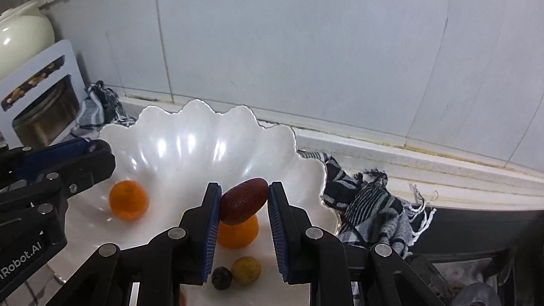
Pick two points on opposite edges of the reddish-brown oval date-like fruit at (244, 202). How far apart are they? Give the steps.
Real size ≈ 1.8 cm
Opposite edges: (234, 187), (252, 215)
Apparent size = √((252 - 234)² + (215 - 187)²) = 33 px
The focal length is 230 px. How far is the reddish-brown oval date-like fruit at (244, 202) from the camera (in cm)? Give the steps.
Depth = focal length · real size / apparent size = 230 · 1.8 / 33 = 12.5 cm
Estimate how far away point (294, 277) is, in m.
0.065
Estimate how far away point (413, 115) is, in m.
0.237
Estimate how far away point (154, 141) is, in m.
0.283
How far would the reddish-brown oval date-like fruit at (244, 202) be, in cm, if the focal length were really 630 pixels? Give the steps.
Depth = focal length · real size / apparent size = 630 · 1.8 / 33 = 34.4 cm
